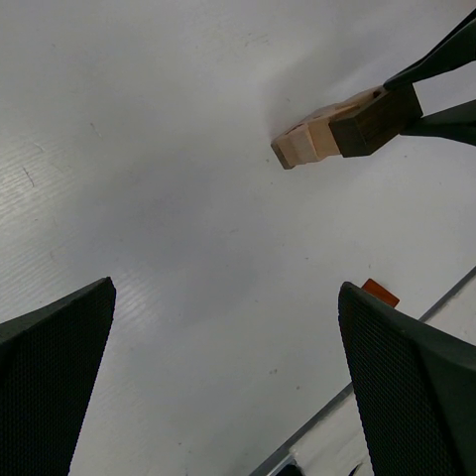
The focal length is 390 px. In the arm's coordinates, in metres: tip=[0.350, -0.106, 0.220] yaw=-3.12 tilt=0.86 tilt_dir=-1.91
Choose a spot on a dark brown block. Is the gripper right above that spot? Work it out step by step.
Dark brown block: pixel (361, 131)
Spot straight below the gripper: (142, 239)
Gap right in the image ≈ 0.131 m
Gap up in the image ≈ 0.084 m
Image right, in the arm's axes = (cos(yaw), sin(yaw)) = (cos(-3.12), sin(-3.12)) = (-1.000, -0.022)
Image up, in the arm's axes = (-sin(yaw), cos(yaw)) = (0.022, -1.000)
Move = gap right · image right + gap up · image up = 0.131 · (-1.000, -0.022) + 0.084 · (0.022, -1.000) = (-0.129, -0.087) m
Target = tip + move = (0.350, -0.106) + (-0.129, -0.087) = (0.221, -0.193) m
Distance to move = √((-0.129)² + (-0.087)²) = 0.156 m
Lined up (within 0.02 m)? 0.156 ≥ 0.02, so no
